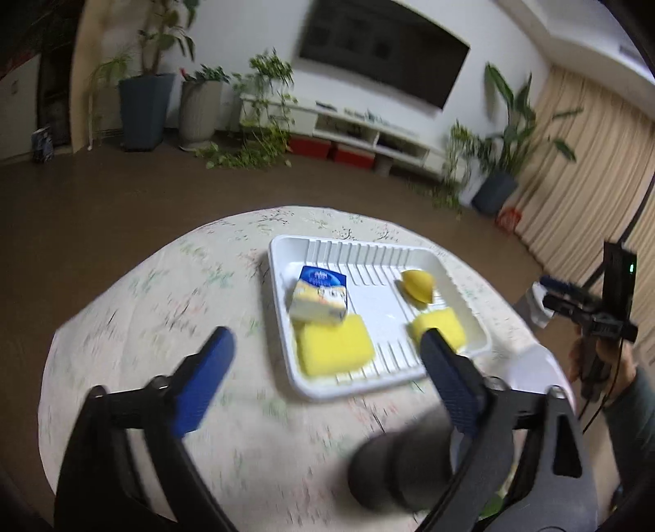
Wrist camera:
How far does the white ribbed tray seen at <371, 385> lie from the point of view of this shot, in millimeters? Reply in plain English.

The white ribbed tray seen at <371, 385> sits 198mm from the camera.

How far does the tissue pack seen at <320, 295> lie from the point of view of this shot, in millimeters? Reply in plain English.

The tissue pack seen at <320, 295> sits 235mm from the camera.

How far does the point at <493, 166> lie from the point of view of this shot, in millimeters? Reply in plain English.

The point at <493, 166> sits 1999mm from the camera.

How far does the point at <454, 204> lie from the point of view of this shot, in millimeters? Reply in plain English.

The point at <454, 204> sits 2114mm from the camera.

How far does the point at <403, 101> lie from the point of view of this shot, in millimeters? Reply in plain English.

The point at <403, 101> sits 1758mm from the camera.

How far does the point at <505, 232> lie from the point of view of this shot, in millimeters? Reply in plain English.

The point at <505, 232> sits 2294mm from the camera.

